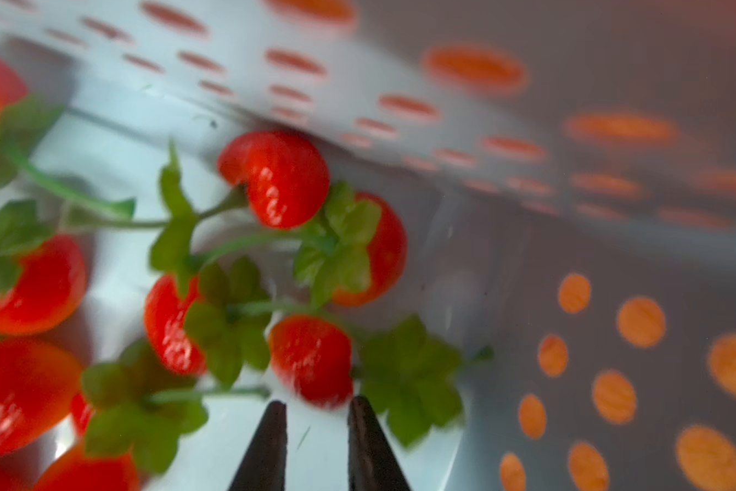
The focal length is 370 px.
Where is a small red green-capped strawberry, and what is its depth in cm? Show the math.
Location: (273, 161)
Endpoints: (246, 134), (313, 215)
Apparent span = sqrt((313 - 246)^2 + (215 - 134)^2) = 105 px
Actual span: about 2.6 cm
Depth = focal length * actual span / apparent span = 370 * 2.6 / 105 = 9.2 cm
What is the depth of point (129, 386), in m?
0.096
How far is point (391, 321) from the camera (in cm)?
10.9
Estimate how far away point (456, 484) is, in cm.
11.2
